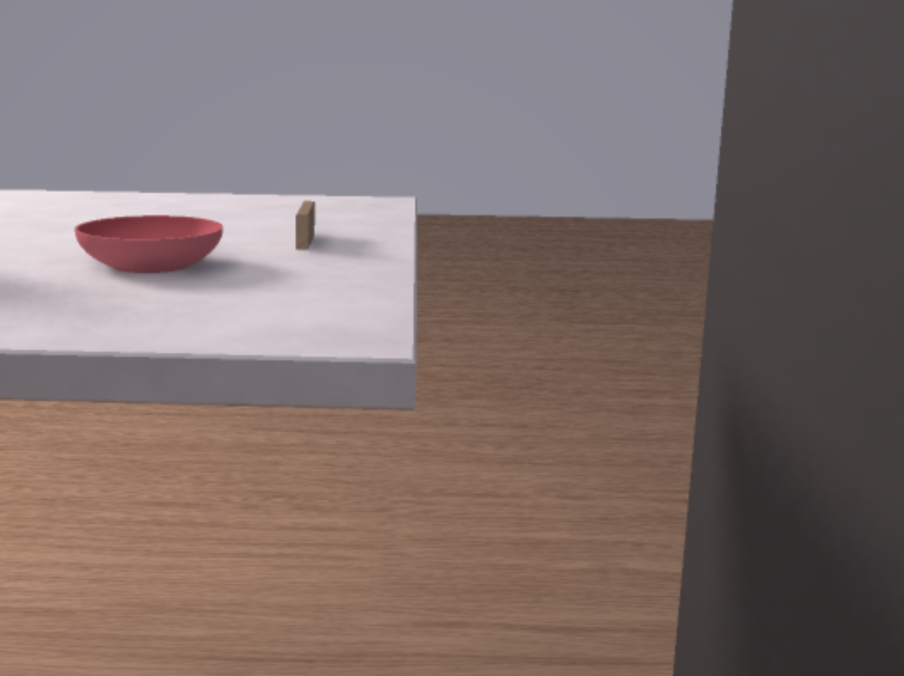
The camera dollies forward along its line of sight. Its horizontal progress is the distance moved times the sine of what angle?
75°.
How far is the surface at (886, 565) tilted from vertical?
0°.
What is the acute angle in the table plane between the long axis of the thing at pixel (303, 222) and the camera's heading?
3°.
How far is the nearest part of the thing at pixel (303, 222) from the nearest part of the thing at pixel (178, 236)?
7 centimetres.
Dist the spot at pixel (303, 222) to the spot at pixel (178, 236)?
10 centimetres.
